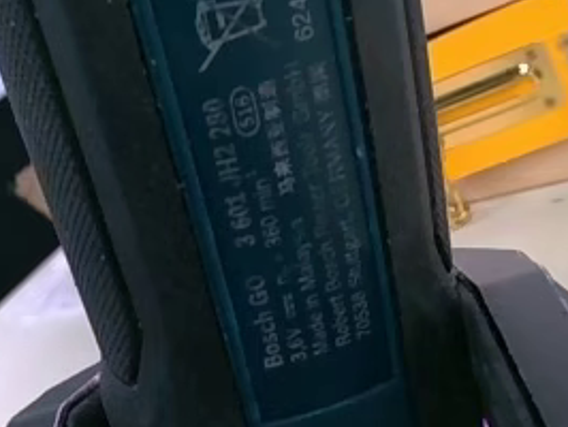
Estimate depth: the spot at (7, 62).
6.2 centimetres.
what depth is the spot at (99, 285) at
6.6 centimetres.
Tell me the distance from the camera to the spot at (526, 95).
39.5 centimetres.
